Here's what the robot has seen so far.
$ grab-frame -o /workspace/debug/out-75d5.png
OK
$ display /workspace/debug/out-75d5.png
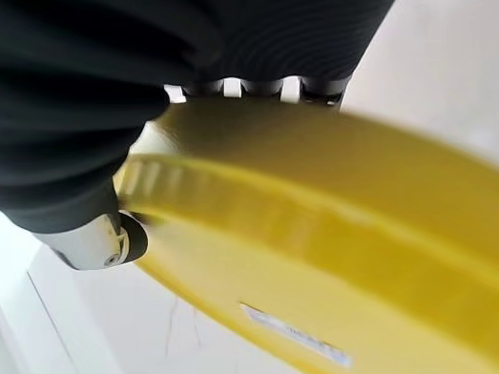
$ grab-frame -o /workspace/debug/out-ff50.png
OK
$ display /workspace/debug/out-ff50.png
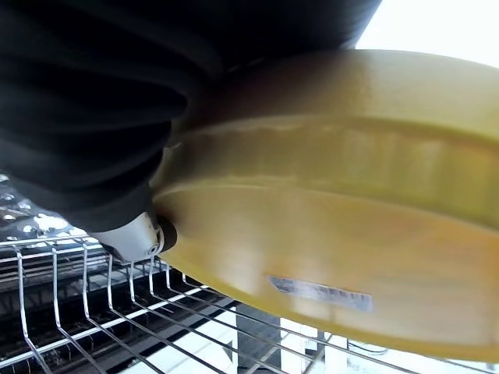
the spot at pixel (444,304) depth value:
6 in
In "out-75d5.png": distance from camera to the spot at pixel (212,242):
6 in
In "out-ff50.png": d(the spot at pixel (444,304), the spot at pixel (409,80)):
7 in
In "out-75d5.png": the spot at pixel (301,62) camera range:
4 in
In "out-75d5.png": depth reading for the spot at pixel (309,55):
3 in
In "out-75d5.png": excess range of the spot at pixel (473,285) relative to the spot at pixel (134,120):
1 in
